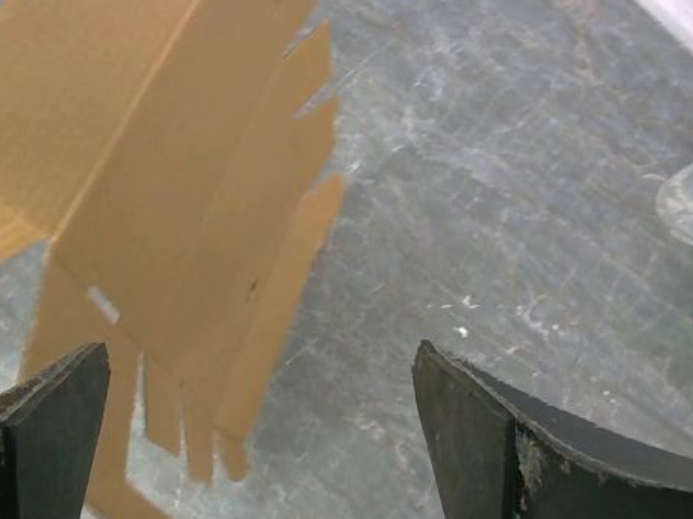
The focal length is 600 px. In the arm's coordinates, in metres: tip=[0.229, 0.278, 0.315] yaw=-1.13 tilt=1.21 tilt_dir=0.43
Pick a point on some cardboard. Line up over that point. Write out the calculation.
Cardboard: pixel (120, 122)
Spot straight below the gripper: (253, 439)
Error right in the image ≈ -0.043 m
Error up in the image ≈ 0.080 m
Image right, in the arm's axes = (cos(yaw), sin(yaw)) = (cos(-1.13), sin(-1.13)) = (0.427, -0.904)
Image up, in the arm's axes = (-sin(yaw), cos(yaw)) = (0.904, 0.427)
Move = error right * image right + error up * image up = -0.043 * (0.427, -0.904) + 0.080 * (0.904, 0.427) = (0.054, 0.073) m
New position = tip + move = (0.229, 0.278) + (0.054, 0.073) = (0.283, 0.351) m
Distance to move = sqrt(0.054^2 + 0.073^2) = 0.091 m
Lined up to begin with (within 0.02 m)? 0.091 >= 0.02, so no
